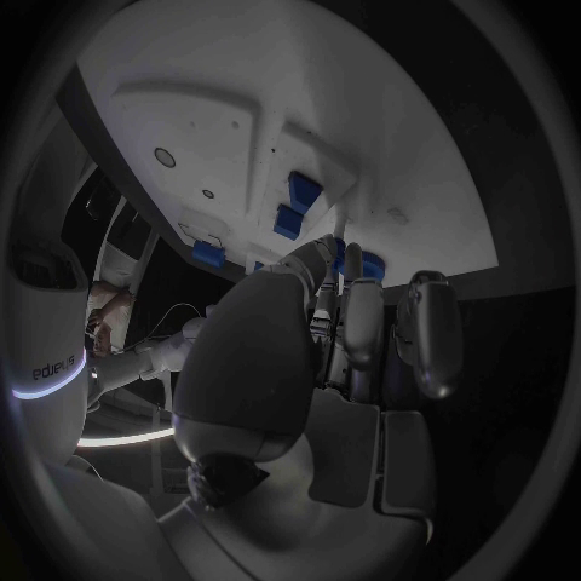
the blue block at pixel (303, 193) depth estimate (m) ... 0.09
